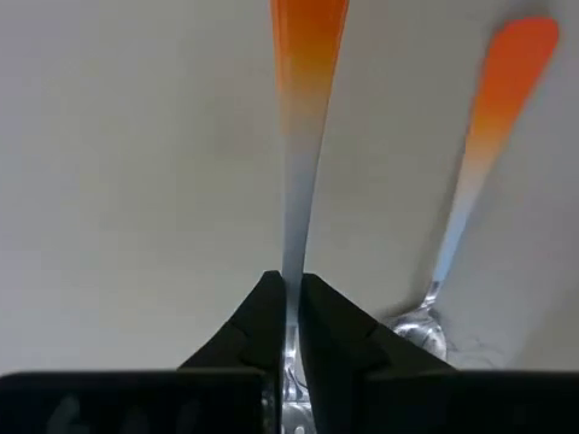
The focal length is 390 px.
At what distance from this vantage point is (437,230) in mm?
167

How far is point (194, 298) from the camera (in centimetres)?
19.0

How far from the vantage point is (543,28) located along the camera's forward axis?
12.5cm

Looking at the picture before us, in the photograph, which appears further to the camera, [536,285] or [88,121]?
[536,285]

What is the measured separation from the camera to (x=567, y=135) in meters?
0.143

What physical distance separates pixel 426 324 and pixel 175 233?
12.0cm

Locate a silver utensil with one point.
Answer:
(299, 157)

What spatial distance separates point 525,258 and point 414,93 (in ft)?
0.291

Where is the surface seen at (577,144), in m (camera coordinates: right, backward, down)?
(0.100, -0.144, -0.025)

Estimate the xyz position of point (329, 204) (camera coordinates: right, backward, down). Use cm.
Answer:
(1.6, -16.2, -0.5)

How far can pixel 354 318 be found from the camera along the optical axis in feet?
0.251

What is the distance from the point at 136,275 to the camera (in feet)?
0.597

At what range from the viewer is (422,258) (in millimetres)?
175

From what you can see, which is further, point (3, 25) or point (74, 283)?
point (74, 283)

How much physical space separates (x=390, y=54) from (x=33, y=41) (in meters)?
0.121

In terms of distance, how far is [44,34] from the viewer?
12.5 cm

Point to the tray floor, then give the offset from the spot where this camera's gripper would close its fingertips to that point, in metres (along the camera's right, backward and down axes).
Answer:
(48,181), offset (-0.103, -0.047, -0.035)

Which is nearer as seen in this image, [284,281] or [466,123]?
[284,281]

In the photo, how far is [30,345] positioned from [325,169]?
198mm
